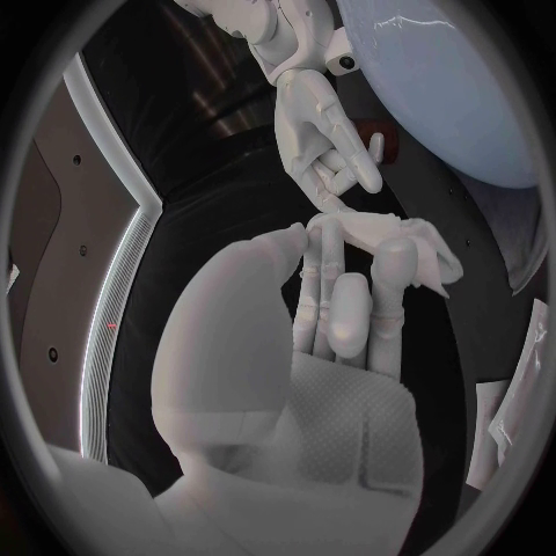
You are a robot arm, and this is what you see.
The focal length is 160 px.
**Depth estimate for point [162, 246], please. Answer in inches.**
38.9 inches

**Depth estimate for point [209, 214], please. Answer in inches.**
35.9 inches

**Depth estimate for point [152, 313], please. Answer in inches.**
31.1 inches

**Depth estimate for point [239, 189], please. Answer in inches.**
35.4 inches

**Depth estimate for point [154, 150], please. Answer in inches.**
32.5 inches

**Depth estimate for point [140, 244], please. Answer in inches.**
39.9 inches

